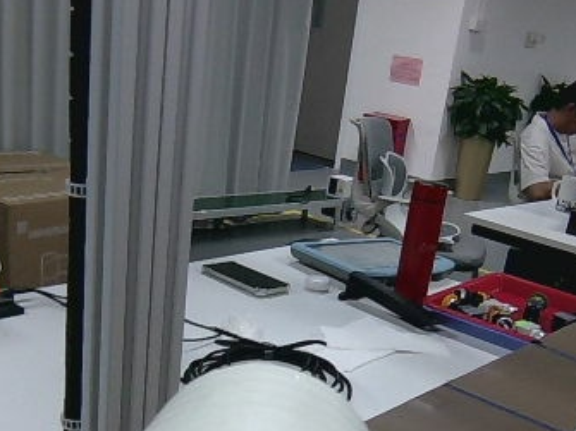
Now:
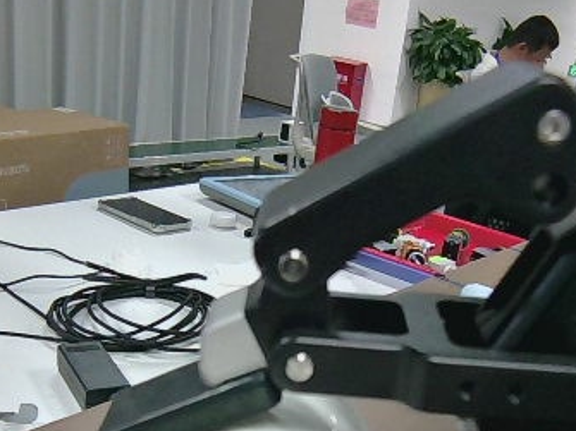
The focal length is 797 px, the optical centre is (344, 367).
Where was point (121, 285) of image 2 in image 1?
[242, 348]
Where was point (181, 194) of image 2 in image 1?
[274, 258]
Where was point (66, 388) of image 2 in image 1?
out of view
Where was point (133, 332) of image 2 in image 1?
hidden
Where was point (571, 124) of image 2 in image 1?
moved
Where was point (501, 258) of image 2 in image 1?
out of view
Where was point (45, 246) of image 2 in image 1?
hidden
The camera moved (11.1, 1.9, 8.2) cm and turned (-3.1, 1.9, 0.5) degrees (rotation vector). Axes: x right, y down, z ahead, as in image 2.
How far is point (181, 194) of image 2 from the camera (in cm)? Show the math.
Same point in image 1: (274, 258)
Lens distortion: small
With the camera's turn undone = (274, 258) rotated by (3.1, -1.9, -0.5) degrees = (245, 214)
Shift in x = 245 - 181 = 64 px
Pixels from centre = 245 - 344 = -99 px
Depth = (focal length × move right - pixels from centre × move ahead) / shift = (797 × 11.1 - (-99) × 8.2) / 64 = (8846.7 - (-811.8)) / 64 = 9658.5 / 64 = 150.9 cm
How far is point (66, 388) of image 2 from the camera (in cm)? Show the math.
Same point in image 1: out of view, so can't triangulate
Depth ≈ 82.0 cm
